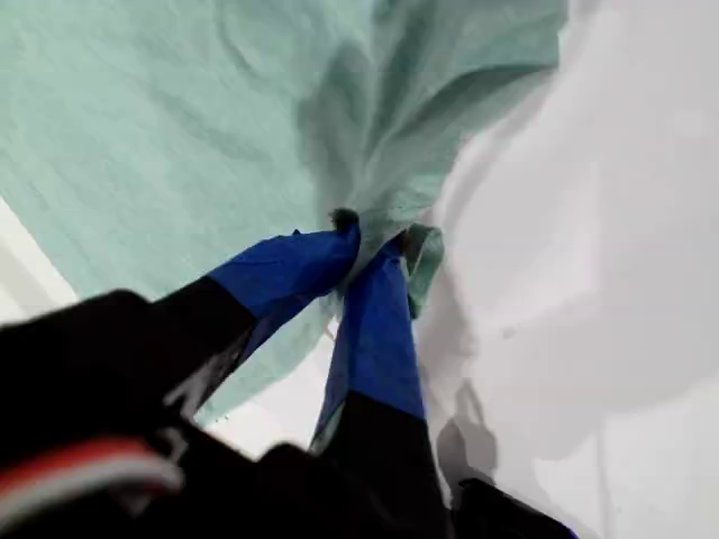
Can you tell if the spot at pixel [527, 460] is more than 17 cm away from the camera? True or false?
true
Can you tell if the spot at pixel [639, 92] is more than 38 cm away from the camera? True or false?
false
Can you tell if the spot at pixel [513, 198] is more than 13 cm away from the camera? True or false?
true
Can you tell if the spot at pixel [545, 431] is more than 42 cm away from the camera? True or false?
false
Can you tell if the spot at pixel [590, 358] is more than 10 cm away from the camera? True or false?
true
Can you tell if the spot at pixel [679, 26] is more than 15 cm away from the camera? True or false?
true
